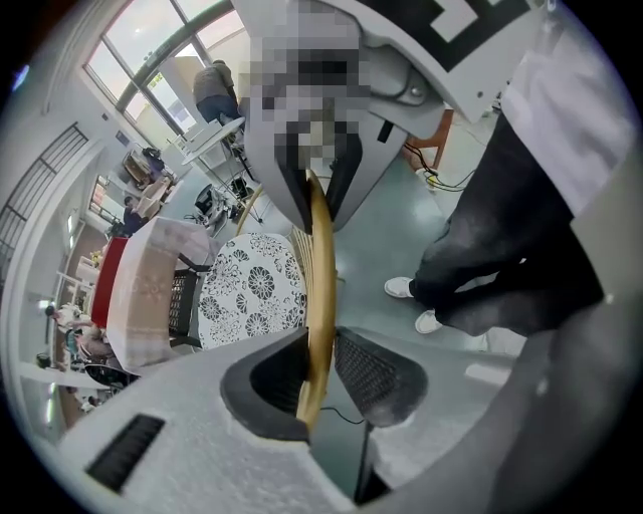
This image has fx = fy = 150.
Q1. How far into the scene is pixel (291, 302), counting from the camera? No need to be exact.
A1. It's 13 in away.

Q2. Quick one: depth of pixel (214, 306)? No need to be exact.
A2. The camera is 17 in from pixel (214, 306).

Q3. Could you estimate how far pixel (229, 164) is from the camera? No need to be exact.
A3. Somewhere near 77 in.

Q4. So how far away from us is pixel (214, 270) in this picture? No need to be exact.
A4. Maybe 18 in.

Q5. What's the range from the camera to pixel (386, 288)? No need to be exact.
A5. Around 29 in.

